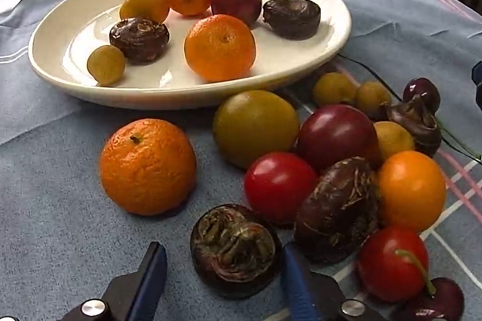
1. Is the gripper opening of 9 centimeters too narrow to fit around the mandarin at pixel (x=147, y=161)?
no
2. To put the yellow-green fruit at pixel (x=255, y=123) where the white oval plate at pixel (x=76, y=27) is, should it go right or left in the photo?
left
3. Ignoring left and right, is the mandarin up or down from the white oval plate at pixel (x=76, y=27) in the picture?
down
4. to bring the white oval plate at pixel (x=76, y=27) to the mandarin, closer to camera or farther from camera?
closer
